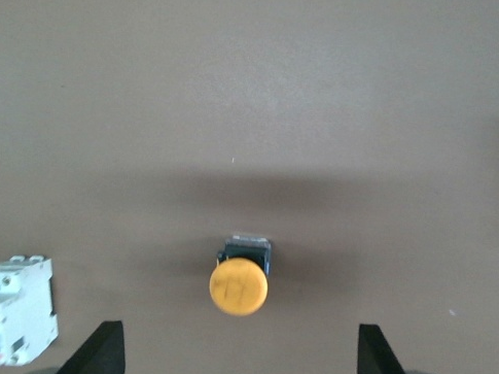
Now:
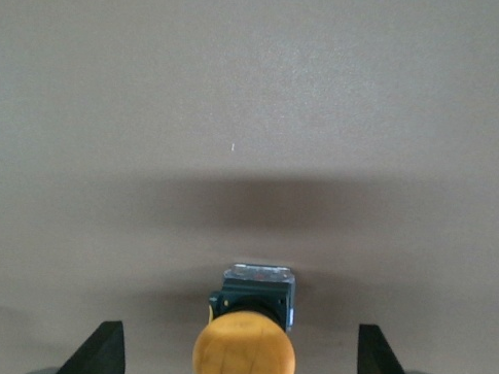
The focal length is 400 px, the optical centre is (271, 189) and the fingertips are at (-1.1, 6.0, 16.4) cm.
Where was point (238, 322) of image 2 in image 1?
[235, 264]
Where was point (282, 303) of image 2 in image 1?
[262, 259]
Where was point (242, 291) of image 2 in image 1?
[237, 250]
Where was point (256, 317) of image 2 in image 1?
[246, 261]
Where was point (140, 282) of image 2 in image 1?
[168, 247]
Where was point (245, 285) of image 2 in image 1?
[239, 248]
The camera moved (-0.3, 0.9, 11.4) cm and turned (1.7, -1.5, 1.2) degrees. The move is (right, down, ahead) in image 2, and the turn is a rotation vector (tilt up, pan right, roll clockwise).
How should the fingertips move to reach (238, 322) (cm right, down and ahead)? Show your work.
In image 1: (235, 264)
Lens distortion: small
Corrected for the turn = (235, 264) rotated by (-1.7, 1.5, -1.2) degrees = (247, 277)
Parallax in y = 277 − 322 = -45 px
Pixels from centre = 277 − 189 = 88 px
Depth = (focal length × move down − pixels from centre × move ahead) ÷ parallax = (400 × 0.9 − 88 × 11.4) ÷ (-45) = (360 − 1003.2) ÷ (-45) = -643.2 ÷ (-45) = 14.3 cm
Right of the camera = (x − centre x) × depth ÷ focal length = (238 − 271) × 14.3 ÷ 400 = -1.2 cm
Down from the camera = (y − centre y) × depth ÷ focal length = (322 − 189) × 14.3 ÷ 400 = 4.8 cm
Offset = (right, down, depth) − fingertips = (-1.2, 4.8, 14.3) − (-1.1, 6.0, 16.4) = (-0.1, -1.2, -2.1) cm
Between the fingers? maybe
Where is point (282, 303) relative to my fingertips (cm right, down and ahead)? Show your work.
In image 1: (262, 259)
Lens distortion: small
Corrected for the turn = (262, 259) rotated by (-1.7, 1.5, -1.2) degrees = (274, 271)
Parallax in y = 271 − 303 = -32 px
Pixels from centre = 271 − 189 = 82 px
Depth = (focal length × move down − pixels from centre × move ahead) ÷ parallax = (400 × 0.9 − 82 × 11.4) ÷ (-32) = (360 − 934.8) ÷ (-32) = -574.8 ÷ (-32) = 18.0 cm
Right of the camera = (x − centre x) × depth ÷ focal length = (282 − 271) × 18.0 ÷ 400 = 0.5 cm
Down from the camera = (y − centre y) × depth ÷ focal length = (303 − 189) × 18.0 ÷ 400 = 5.1 cm
Offset = (right, down, depth) − fingertips = (0.5, 5.1, 18.0) − (-1.1, 6.0, 16.4) = (1.6, -0.9, 1.6) cm
Between the fingers? no
